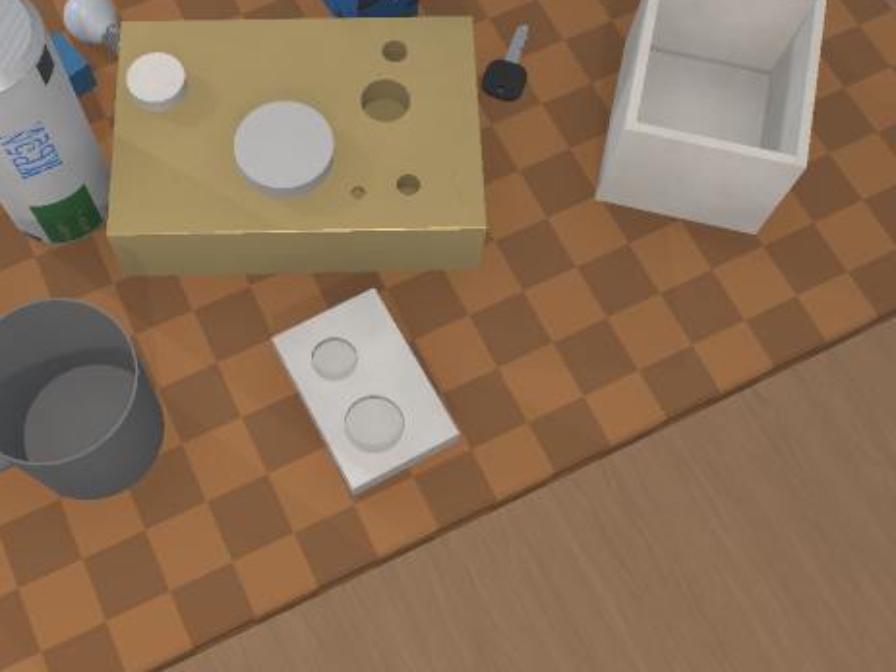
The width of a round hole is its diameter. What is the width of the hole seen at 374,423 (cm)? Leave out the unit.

3

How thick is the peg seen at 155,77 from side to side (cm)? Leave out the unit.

3

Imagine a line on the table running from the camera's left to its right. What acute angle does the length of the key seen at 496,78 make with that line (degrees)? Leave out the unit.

70

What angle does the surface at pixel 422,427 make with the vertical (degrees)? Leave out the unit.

90

